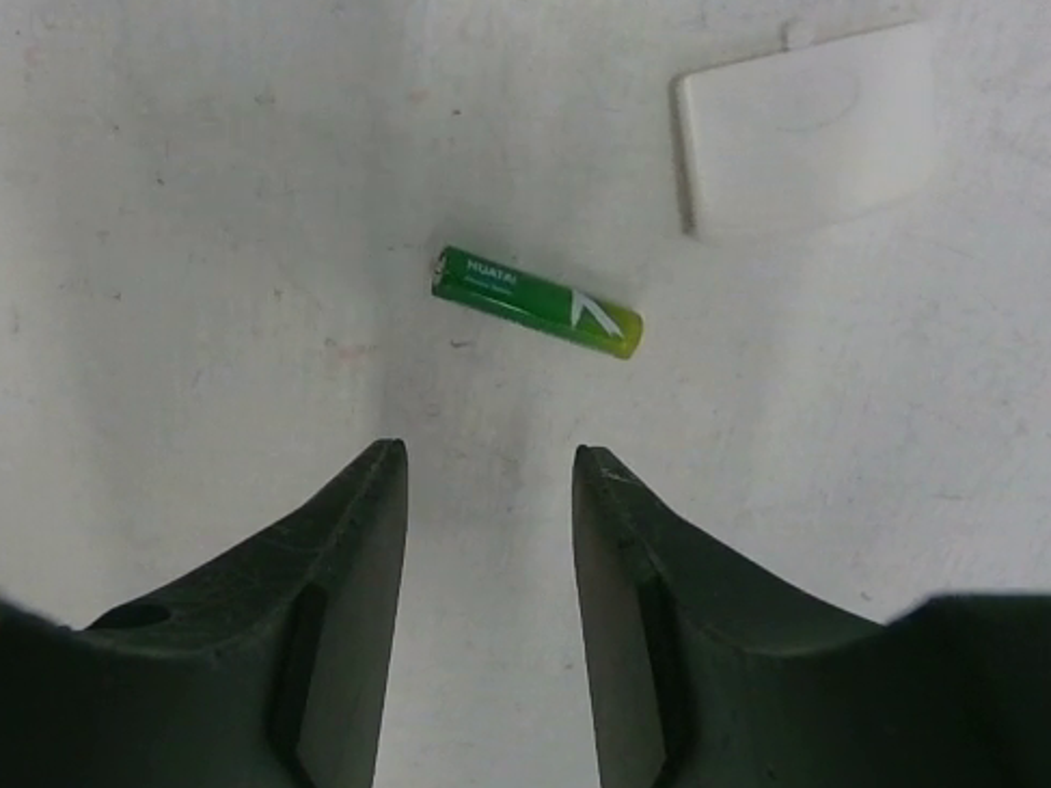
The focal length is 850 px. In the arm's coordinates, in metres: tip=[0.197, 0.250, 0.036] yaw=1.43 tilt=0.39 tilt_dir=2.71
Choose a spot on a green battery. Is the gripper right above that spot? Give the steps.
Green battery: pixel (475, 281)
Going straight down, the gripper lands at: (467, 367)
Offset right in the image ≈ 0.002 m
Offset up in the image ≈ 0.023 m
Image right, in the arm's axes = (cos(yaw), sin(yaw)) = (cos(1.43), sin(1.43)) = (0.140, 0.990)
Image up, in the arm's axes = (-sin(yaw), cos(yaw)) = (-0.990, 0.140)
Move = offset right × image right + offset up × image up = 0.002 × (0.140, 0.990) + 0.023 × (-0.990, 0.140) = (-0.022, 0.005) m
Goal = tip + move = (0.197, 0.250) + (-0.022, 0.005) = (0.175, 0.255) m
Length of the move = √((-0.022)² + 0.005²) = 0.023 m
Lined up (within 0.02 m)? 0.023 ≥ 0.02, so no
